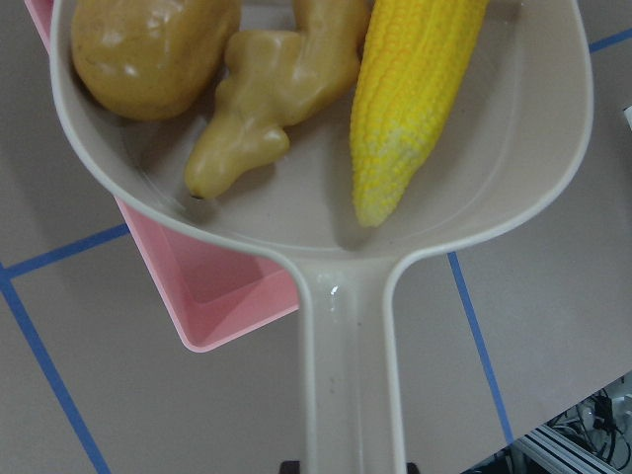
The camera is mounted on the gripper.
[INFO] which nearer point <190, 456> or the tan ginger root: The tan ginger root
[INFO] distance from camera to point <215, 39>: 0.180 m
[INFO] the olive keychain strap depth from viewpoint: Not visible
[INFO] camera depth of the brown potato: 0.160 m
